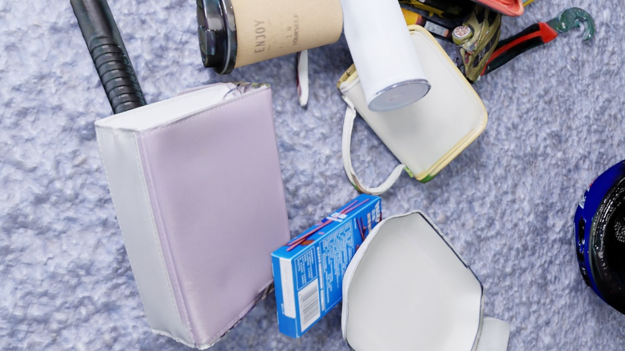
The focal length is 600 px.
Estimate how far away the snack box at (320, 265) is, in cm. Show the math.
Edge pixels: (276, 302), (381, 210)
True size ≈ 14.4 cm
Size in the image = √((381 - 276)² + (302 - 210)²) = 140 px
Depth = focal length · true size / size in the image = 600 · 14.4 / 140 = 61.7 cm
